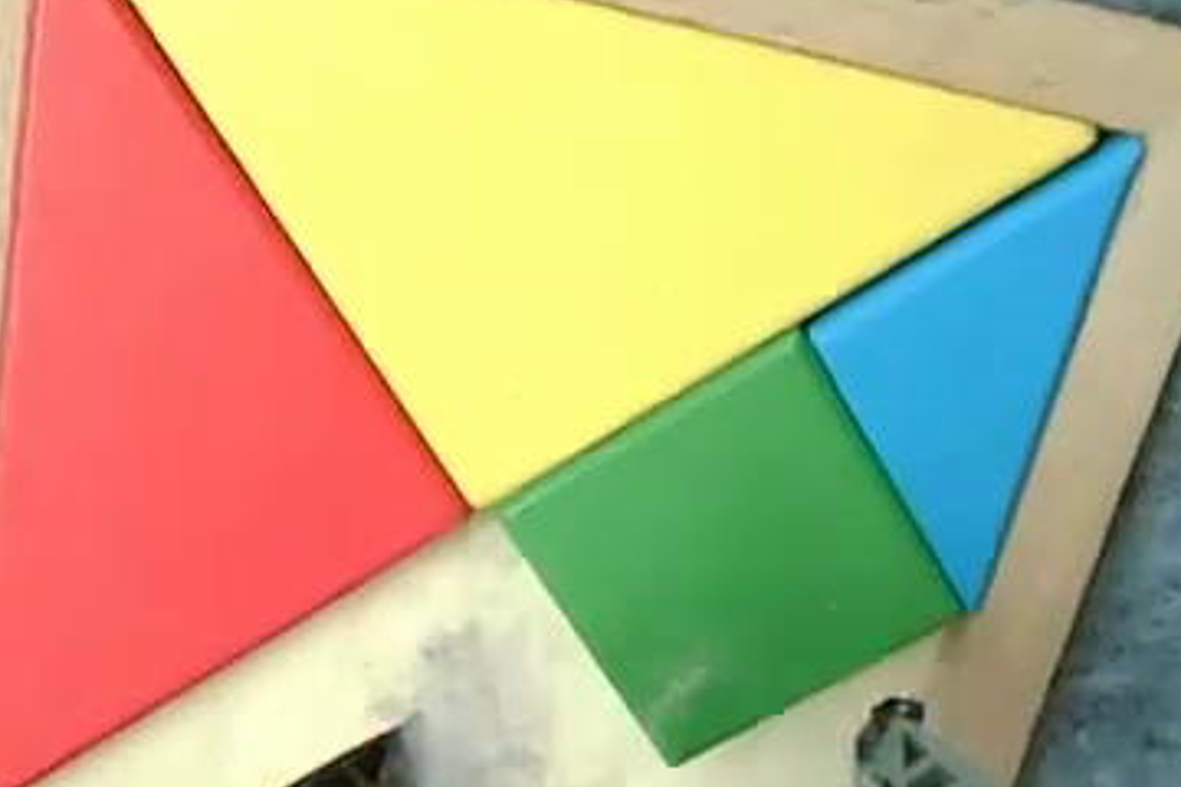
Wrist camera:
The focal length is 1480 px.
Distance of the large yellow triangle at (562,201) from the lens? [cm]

~13.7 cm

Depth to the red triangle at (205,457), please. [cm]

~14.8 cm

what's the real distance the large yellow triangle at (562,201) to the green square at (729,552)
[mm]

~39 mm

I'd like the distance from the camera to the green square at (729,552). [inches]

~5.9 in

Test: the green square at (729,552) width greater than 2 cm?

yep

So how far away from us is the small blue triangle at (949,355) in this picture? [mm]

~142 mm

